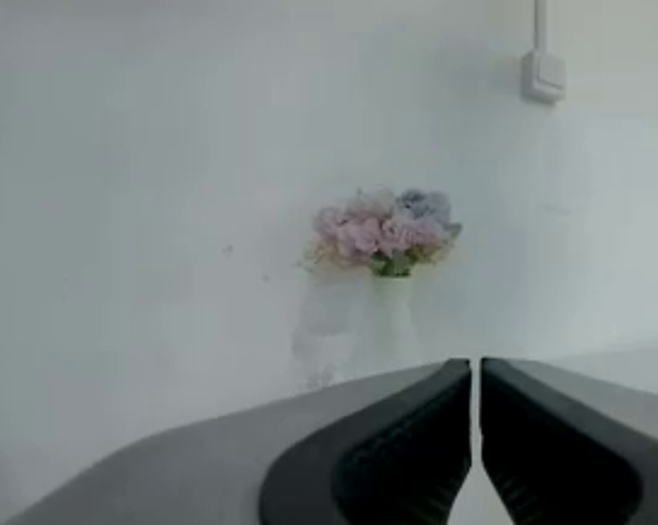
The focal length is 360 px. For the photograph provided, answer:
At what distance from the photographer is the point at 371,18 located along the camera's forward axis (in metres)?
0.538

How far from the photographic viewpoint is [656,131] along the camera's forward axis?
2.033 feet

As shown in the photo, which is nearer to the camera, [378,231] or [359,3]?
[378,231]

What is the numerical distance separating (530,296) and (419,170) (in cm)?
32.7

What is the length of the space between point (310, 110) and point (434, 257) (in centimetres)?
30.1

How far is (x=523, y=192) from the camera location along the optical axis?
60.2 centimetres

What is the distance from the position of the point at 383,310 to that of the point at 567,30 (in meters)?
0.707

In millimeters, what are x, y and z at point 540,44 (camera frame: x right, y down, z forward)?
(401, -440, 562)

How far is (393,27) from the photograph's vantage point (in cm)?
54.3

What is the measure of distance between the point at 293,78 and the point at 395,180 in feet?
0.745

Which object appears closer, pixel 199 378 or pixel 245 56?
pixel 245 56

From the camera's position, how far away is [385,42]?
54.7 cm

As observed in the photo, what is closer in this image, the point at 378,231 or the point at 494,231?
the point at 378,231

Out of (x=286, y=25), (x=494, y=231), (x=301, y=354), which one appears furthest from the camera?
(x=494, y=231)

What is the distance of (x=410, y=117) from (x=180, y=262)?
0.417 metres

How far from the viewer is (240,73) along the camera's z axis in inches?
21.14

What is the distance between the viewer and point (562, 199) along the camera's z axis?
24.15 inches

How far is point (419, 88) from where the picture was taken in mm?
562

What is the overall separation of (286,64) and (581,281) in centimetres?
69.9

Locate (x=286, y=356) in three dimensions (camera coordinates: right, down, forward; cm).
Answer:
(-6.7, 14.3, 59.5)

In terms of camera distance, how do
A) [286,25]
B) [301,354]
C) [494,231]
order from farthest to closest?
1. [494,231]
2. [286,25]
3. [301,354]

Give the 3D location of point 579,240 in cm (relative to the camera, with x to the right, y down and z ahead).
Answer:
(50.0, -2.7, 62.9)

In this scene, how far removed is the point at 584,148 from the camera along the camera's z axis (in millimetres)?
605
